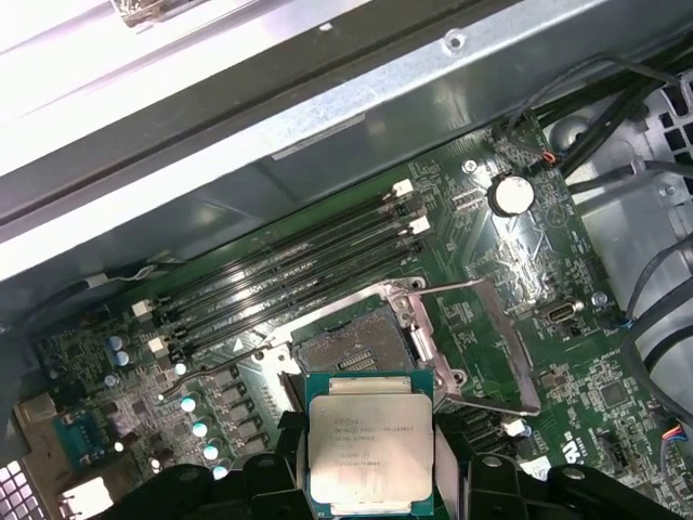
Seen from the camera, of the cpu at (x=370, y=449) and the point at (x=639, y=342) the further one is the point at (x=639, y=342).
